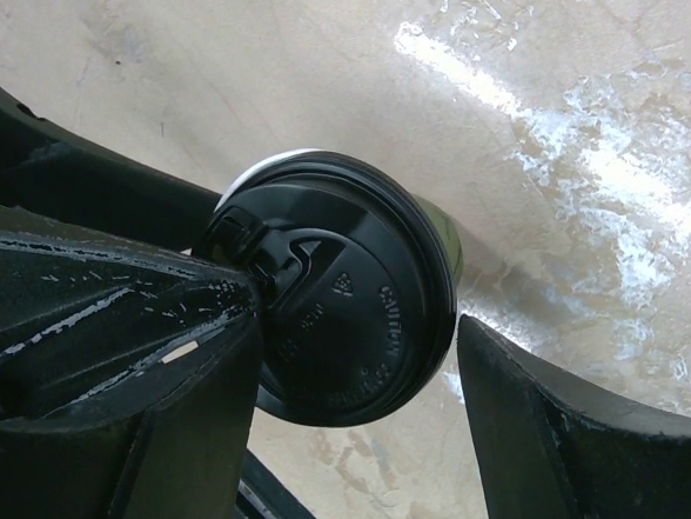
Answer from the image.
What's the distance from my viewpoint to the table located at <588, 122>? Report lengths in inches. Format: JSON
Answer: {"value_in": 8.2}
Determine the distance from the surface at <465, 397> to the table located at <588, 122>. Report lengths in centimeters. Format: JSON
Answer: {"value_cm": 14.7}
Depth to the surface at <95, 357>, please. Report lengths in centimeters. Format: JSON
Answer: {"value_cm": 13.0}
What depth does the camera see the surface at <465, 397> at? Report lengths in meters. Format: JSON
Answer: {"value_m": 0.134}
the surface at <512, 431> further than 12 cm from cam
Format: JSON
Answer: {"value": false}
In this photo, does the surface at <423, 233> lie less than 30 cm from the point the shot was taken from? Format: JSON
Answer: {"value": true}
